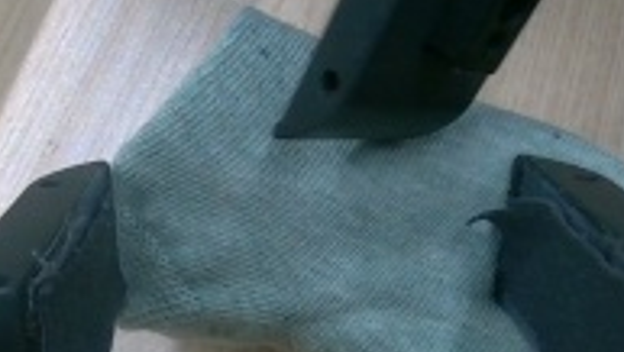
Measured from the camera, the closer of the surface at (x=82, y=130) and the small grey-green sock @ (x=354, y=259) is the small grey-green sock @ (x=354, y=259).
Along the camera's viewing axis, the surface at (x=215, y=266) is 3.8 inches out.
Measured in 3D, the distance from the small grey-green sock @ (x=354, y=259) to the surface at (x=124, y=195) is 1.4 inches.
